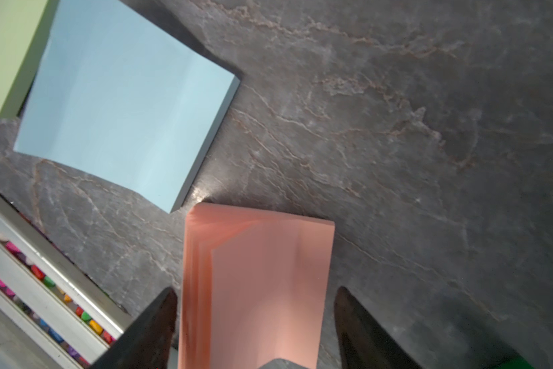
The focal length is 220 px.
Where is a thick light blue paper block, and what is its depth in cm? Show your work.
Location: (128, 104)
Opposite edges: (95, 175), (155, 26)
Apparent span = √((155 − 95)² + (175 − 26)²) = 161 px
Actual span ≈ 7.9 cm
Distance from the camera = focal length × actual span / apparent span = 220 × 7.9 / 161 = 10.8 cm
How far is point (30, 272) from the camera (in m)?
0.16
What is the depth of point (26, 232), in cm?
15.8
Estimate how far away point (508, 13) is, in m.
0.10
